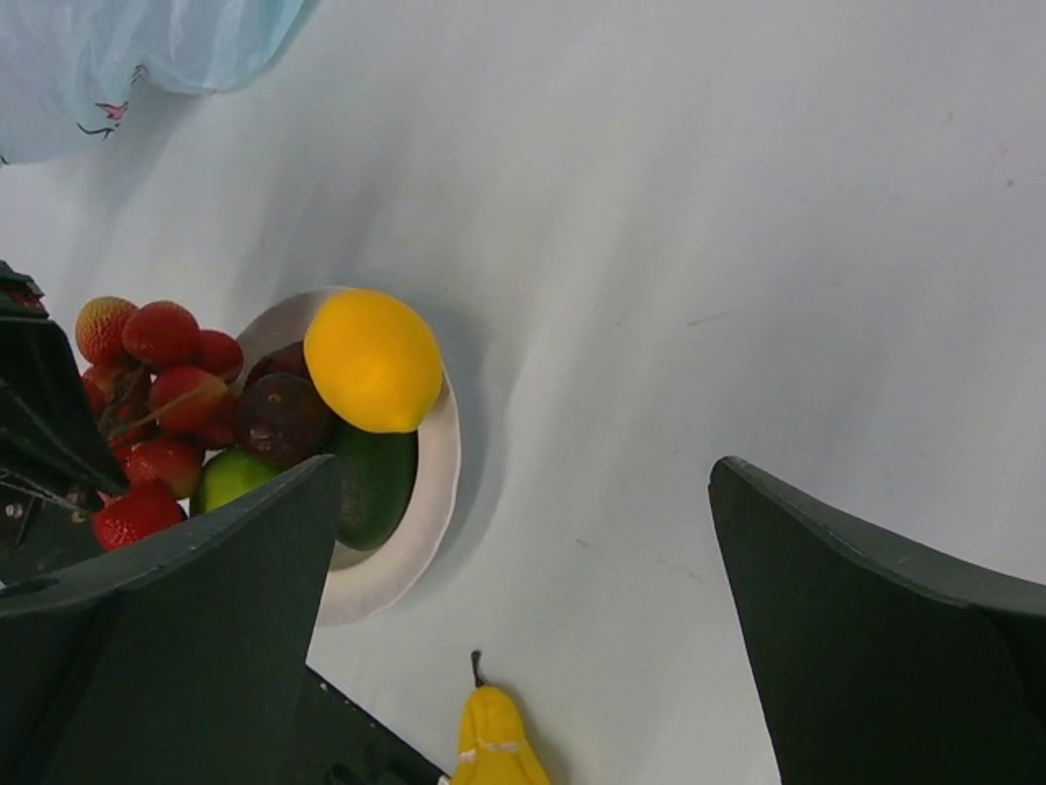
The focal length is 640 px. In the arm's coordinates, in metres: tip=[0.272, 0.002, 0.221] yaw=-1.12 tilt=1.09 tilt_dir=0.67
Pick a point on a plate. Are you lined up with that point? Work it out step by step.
Plate: pixel (437, 475)
Going straight down, the gripper lands at: (685, 485)
Offset right in the picture ≈ -0.132 m
Offset up in the picture ≈ 0.008 m
Picture right, in the arm's axes = (cos(yaw), sin(yaw)) = (cos(-1.12), sin(-1.12)) = (0.436, -0.900)
Picture up, in the arm's axes = (-sin(yaw), cos(yaw)) = (0.900, 0.436)
Move = offset right · picture right + offset up · picture up = -0.132 · (0.436, -0.900) + 0.008 · (0.900, 0.436) = (-0.050, 0.122) m
Target = tip + move = (0.272, 0.002) + (-0.050, 0.122) = (0.222, 0.124) m
Distance to move = √((-0.050)² + 0.122²) = 0.132 m
Lined up (within 0.02 m)? 0.132 ≥ 0.02, so no
